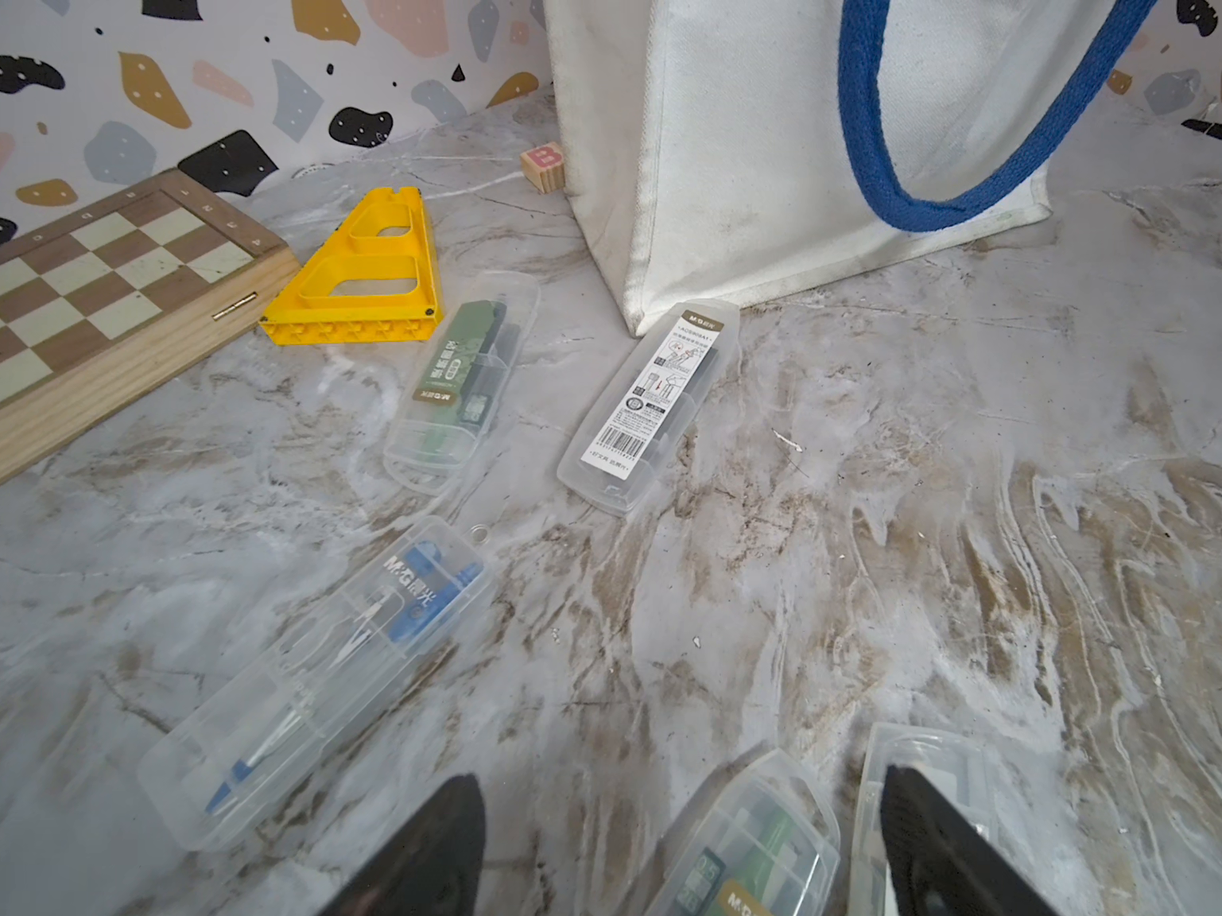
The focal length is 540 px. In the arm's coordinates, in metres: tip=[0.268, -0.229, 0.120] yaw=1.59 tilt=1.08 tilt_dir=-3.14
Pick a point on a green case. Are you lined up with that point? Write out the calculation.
Green case: pixel (463, 380)
Spot straight below the gripper: (682, 845)
Error right in the picture ≈ -0.109 m
Error up in the picture ≈ 0.186 m
Picture right, in the arm's axes = (cos(yaw), sin(yaw)) = (cos(1.59), sin(1.59)) = (-0.019, 1.000)
Picture up, in the arm's axes = (-sin(yaw), cos(yaw)) = (-1.000, -0.019)
Move = error right × picture right + error up × picture up = -0.109 × (-0.019, 1.000) + 0.186 × (-1.000, -0.019) = (-0.184, -0.113) m
Target = tip + move = (0.268, -0.229) + (-0.184, -0.113) = (0.084, -0.342) m
Length of the move = √((-0.184)² + (-0.113)²) = 0.216 m
Lined up (within 0.02 m)? 0.216 ≥ 0.02, so no
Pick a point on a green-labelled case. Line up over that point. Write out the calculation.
Green-labelled case: pixel (747, 859)
Spot straight below the gripper: (682, 845)
Error right in the picture ≈ 0.021 m
Error up in the picture ≈ -0.003 m
Picture right, in the arm's axes = (cos(yaw), sin(yaw)) = (cos(1.59), sin(1.59)) = (-0.019, 1.000)
Picture up, in the arm's axes = (-sin(yaw), cos(yaw)) = (-1.000, -0.019)
Move = error right × picture right + error up × picture up = 0.021 × (-0.019, 1.000) + (-0.003) × (-1.000, -0.019) = (0.003, 0.021) m
Target = tip + move = (0.268, -0.229) + (0.003, 0.021) = (0.271, -0.208) m
Length of the move = √(0.003² + 0.021²) = 0.021 m
Lined up before moving (within 0.02 m)? 0.021 ≥ 0.02, so no
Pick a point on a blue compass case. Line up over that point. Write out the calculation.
Blue compass case: pixel (322, 677)
Spot straight below the gripper: (682, 845)
Error right in the picture ≈ -0.136 m
Error up in the picture ≈ 0.052 m
Picture right, in the arm's axes = (cos(yaw), sin(yaw)) = (cos(1.59), sin(1.59)) = (-0.019, 1.000)
Picture up, in the arm's axes = (-sin(yaw), cos(yaw)) = (-1.000, -0.019)
Move = error right × picture right + error up × picture up = -0.136 × (-0.019, 1.000) + 0.052 × (-1.000, -0.019) = (-0.049, -0.137) m
Target = tip + move = (0.268, -0.229) + (-0.049, -0.137) = (0.219, -0.366) m
Length of the move = √((-0.049)² + (-0.137)²) = 0.145 m
Lined up before moving (within 0.02 m)? 0.145 ≥ 0.02, so no
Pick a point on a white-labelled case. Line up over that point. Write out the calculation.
White-labelled case: pixel (648, 404)
Spot straight below the gripper: (682, 845)
Error right in the picture ≈ -0.017 m
Error up in the picture ≈ 0.171 m
Picture right, in the arm's axes = (cos(yaw), sin(yaw)) = (cos(1.59), sin(1.59)) = (-0.019, 1.000)
Picture up, in the arm's axes = (-sin(yaw), cos(yaw)) = (-1.000, -0.019)
Move = error right × picture right + error up × picture up = -0.017 × (-0.019, 1.000) + 0.171 × (-1.000, -0.019) = (-0.171, -0.020) m
Target = tip + move = (0.268, -0.229) + (-0.171, -0.020) = (0.097, -0.249) m
Length of the move = √((-0.171)² + (-0.020)²) = 0.172 m
Lined up before moving (within 0.02 m)? 0.172 ≥ 0.02, so no
